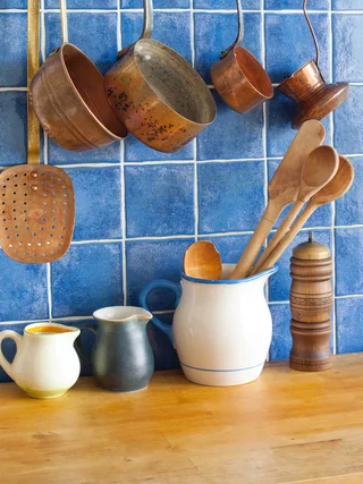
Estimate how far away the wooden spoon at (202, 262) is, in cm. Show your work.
Edges: (202, 240), (202, 279)
Real span parallel to the image plane ~ 6.6 cm
Apparent span = 279 - 240 = 39 px
Focal length ~ 820 px
Depth = focal length * real span / apparent span = 820 * 6.6 / 39 = 138.8 cm
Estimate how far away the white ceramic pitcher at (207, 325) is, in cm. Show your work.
Edges: (139, 303), (268, 303)
Real span parallel to the image plane ~ 20.8 cm
Apparent span = 268 - 139 = 129 px
Depth = focal length * real span / apparent span = 820 * 20.8 / 129 = 132.2 cm
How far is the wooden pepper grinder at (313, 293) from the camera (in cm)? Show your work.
Edges: (311, 232), (309, 371)
Real span parallel to the image plane ~ 23.6 cm
Apparent span = sqrt((311 - 309)**2 + (371 - 232)**2) = 139 px
Depth = focal length * real span / apparent span = 820 * 23.6 / 139 = 139.2 cm
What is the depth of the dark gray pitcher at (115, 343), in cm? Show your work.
Edges: (117, 305), (117, 392)
Real span parallel to the image plane ~ 13.7 cm
Apparent span = 392 - 305 = 87 px
Depth = focal length * real span / apparent span = 820 * 13.7 / 87 = 129.1 cm
